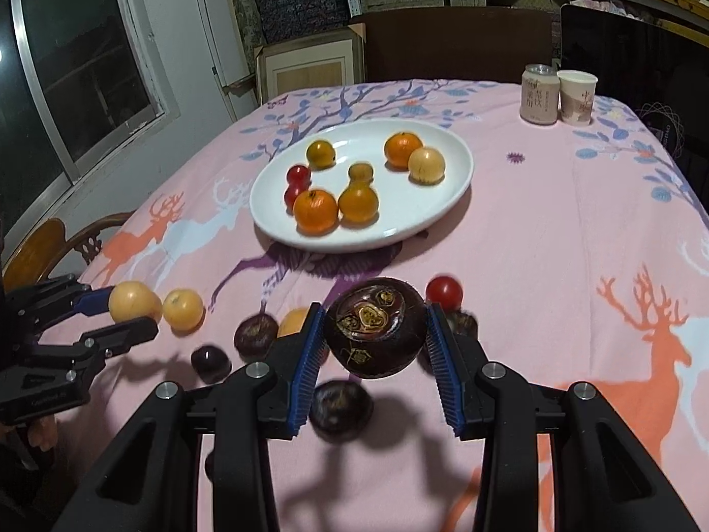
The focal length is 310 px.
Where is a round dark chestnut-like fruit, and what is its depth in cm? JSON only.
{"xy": [376, 322], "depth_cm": 10.9}
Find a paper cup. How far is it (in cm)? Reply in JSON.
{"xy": [577, 90], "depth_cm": 38.6}
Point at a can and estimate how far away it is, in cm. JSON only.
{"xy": [540, 79], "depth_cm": 39.6}
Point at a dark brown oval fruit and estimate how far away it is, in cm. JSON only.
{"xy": [254, 334], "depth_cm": 22.2}
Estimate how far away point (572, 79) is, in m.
0.385
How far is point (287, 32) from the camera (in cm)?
143.3
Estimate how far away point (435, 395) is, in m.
0.188
